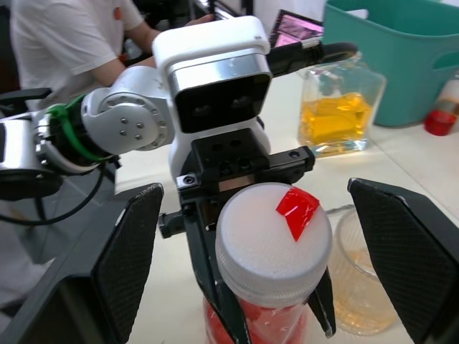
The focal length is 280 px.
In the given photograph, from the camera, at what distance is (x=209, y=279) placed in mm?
114

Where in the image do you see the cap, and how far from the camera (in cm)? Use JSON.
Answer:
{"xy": [273, 240], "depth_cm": 8.9}

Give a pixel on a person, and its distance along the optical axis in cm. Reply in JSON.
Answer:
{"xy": [71, 42], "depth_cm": 78.4}

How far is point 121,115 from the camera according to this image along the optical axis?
8.42 inches

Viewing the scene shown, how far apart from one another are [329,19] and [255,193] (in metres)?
0.52

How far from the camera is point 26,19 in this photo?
2.475 ft

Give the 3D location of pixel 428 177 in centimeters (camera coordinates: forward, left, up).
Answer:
(38.9, -27.6, -1.2)

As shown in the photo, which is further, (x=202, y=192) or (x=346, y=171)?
(x=346, y=171)

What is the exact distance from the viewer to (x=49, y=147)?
235 mm

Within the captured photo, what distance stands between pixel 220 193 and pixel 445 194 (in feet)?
1.19

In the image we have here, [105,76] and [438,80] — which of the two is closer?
[438,80]

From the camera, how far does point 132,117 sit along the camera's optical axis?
0.706ft

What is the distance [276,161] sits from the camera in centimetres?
14.9

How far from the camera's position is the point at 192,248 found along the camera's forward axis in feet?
0.42

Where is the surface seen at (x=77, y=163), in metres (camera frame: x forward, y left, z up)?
(0.253, 0.138, 0.004)

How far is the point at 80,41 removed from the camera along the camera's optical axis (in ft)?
2.58

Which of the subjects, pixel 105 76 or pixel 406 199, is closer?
pixel 406 199

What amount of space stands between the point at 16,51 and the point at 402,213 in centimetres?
108.1

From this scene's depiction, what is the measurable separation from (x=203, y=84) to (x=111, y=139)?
0.489 feet
